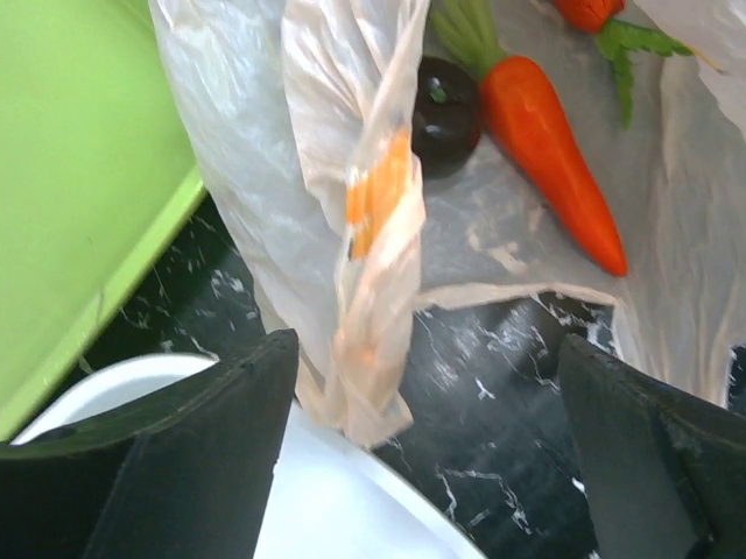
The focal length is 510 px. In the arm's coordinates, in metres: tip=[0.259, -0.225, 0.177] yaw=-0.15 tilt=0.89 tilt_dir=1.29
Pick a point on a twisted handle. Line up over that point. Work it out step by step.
Twisted handle: at (374, 234)
Where the gripper would land: (387, 314)
Gap right in the picture: about -0.015 m
Gap up in the picture: about 0.032 m
Picture right, in the arm's axes = (cos(yaw), sin(yaw)) = (cos(-0.15), sin(-0.15)) = (0.989, -0.149)
Picture up, in the arm's axes = (-sin(yaw), cos(yaw)) = (0.149, 0.989)
Move = gap right * picture right + gap up * picture up = -0.015 * (0.989, -0.149) + 0.032 * (0.149, 0.989) = (-0.010, 0.034) m
Target = tip + move = (0.259, -0.225) + (-0.010, 0.034) = (0.249, -0.191) m
Length of the move = sqrt((-0.010)^2 + 0.034^2) = 0.035 m
Lined up to begin with (within 0.02 m)? 0.035 >= 0.02, so no
